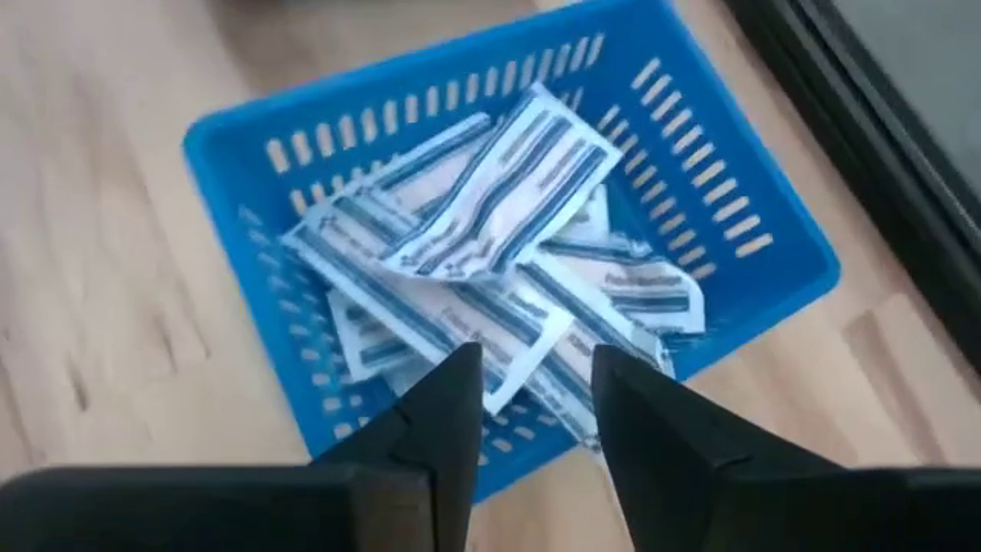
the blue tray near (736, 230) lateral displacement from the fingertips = right: 7.4 cm
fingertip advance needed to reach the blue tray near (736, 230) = 7.0 cm
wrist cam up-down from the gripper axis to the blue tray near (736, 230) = up: 1.1 cm
